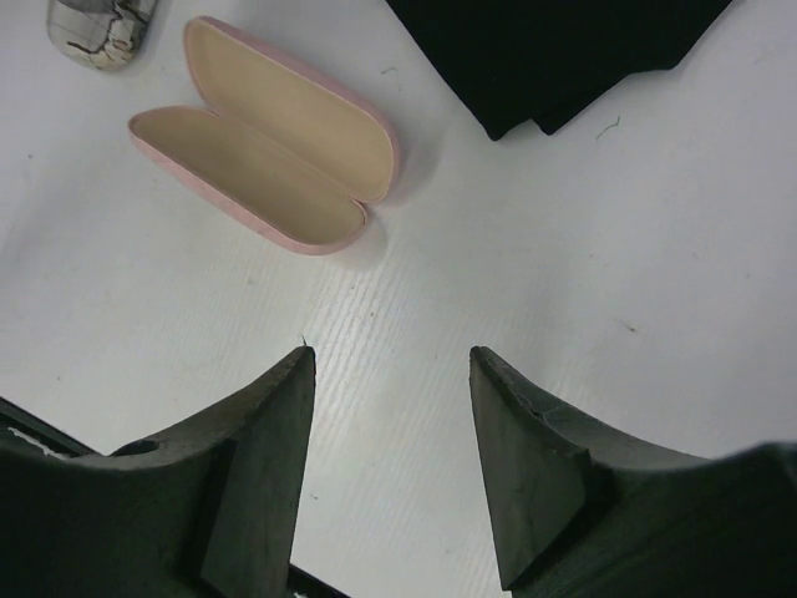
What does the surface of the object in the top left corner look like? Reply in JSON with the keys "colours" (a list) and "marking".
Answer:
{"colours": ["white", "grey"], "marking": "dark irregular lines"}
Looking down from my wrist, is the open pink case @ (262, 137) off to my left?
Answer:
Yep
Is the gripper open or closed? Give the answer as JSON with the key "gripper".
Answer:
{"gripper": "open"}
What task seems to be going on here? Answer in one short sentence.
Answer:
The gripper may be about to fold the dark cloth or put something in the eyeglass case, but the photo doesn't make it certain.
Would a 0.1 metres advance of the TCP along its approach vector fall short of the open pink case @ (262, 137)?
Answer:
Yep
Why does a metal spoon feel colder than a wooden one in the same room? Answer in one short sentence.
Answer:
Metal conducts heat away from your hand faster than wood does.
